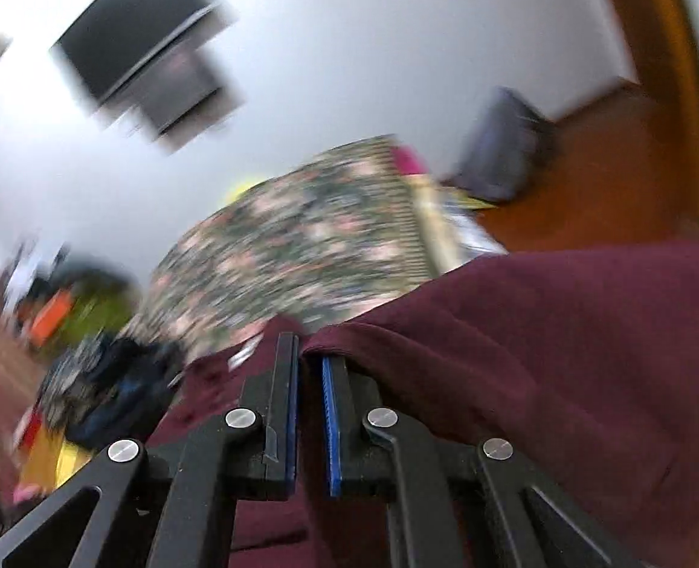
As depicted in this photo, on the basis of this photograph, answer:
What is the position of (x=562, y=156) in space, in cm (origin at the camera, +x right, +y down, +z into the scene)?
(96.2, -53.0, 139.3)

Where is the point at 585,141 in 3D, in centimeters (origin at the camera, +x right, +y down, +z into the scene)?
(110.4, -61.2, 137.0)

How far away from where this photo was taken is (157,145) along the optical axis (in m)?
1.475

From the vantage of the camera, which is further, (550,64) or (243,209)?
(550,64)

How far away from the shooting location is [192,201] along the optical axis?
5.416 feet

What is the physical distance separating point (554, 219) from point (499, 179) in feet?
0.915

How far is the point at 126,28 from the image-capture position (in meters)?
1.098

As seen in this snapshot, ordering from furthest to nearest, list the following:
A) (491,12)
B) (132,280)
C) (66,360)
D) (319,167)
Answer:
1. (132,280)
2. (491,12)
3. (319,167)
4. (66,360)

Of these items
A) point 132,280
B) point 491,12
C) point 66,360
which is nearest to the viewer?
point 66,360

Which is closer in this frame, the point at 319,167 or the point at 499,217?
the point at 319,167

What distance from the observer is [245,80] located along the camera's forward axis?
136.3 cm

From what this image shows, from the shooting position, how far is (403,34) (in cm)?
130.5

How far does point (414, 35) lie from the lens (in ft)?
4.288

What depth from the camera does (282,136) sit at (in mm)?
1523

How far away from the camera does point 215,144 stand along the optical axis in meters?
1.509

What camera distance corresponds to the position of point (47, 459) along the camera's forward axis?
2.529 ft

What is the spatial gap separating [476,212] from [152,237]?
1.574 meters

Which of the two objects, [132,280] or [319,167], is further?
[132,280]

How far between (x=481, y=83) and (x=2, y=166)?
2619 millimetres

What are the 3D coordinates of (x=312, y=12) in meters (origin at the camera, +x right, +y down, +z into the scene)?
(-0.116, -1.099, 1.226)

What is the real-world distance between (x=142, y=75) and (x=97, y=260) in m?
1.032

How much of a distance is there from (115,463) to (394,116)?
165.9 cm

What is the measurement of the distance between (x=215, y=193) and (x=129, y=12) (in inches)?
37.99
